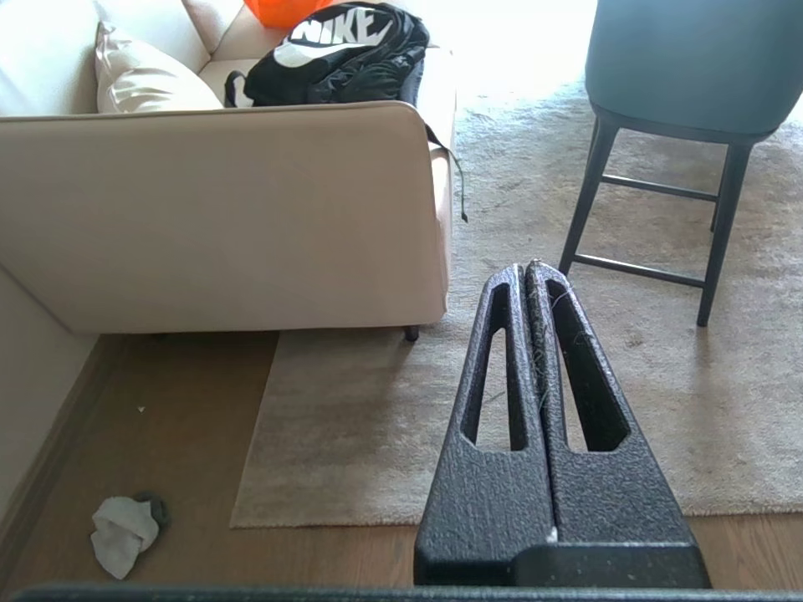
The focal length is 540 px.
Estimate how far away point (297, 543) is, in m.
1.054
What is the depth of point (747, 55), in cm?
85.6
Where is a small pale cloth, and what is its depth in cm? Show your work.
Location: (125, 523)
Endpoints: (96, 511), (144, 549)
Span in pixels = √((144 - 96)² + (549 - 511)²) = 61 px
Real span ≈ 11.4 cm
Distance from the camera = focal length × real span / span in pixels = 540 × 11.4 / 61 = 100.9 cm
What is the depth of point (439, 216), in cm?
102.4
